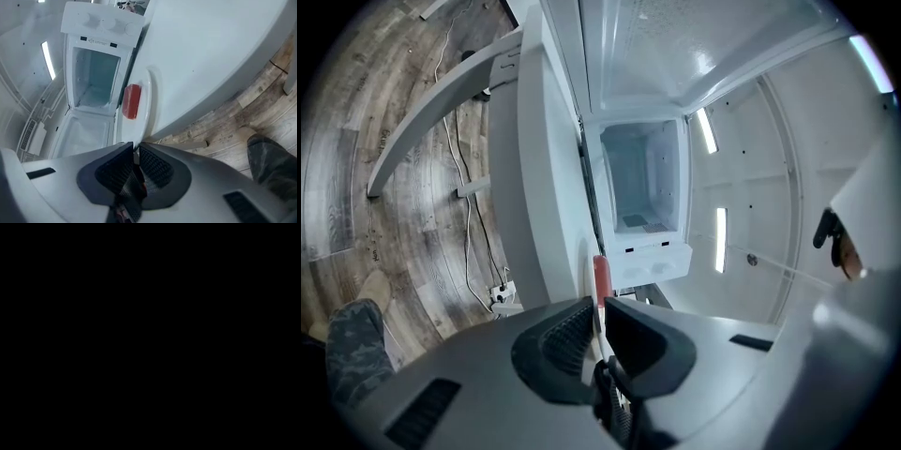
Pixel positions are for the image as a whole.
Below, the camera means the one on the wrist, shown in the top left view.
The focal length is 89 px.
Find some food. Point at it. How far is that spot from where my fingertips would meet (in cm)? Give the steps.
Where the fingertips would meet: pixel (130, 141), depth ≈ 10.7 cm
Food: pixel (131, 101), depth ≈ 16.5 cm
Forward = object depth − fingertip depth = 16.5 − 10.7 = 5.8 cm
Right of the fingertips ≈ -0.1 cm
Down from the fingertips ≈ -4.9 cm
Distance = √(forward² + right² + down²) = √(5.8² + (-0.1)² + (-4.9)²) = 7.6 cm
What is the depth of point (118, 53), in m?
0.282
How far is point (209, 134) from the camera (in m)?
0.661
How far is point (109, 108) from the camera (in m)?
0.465
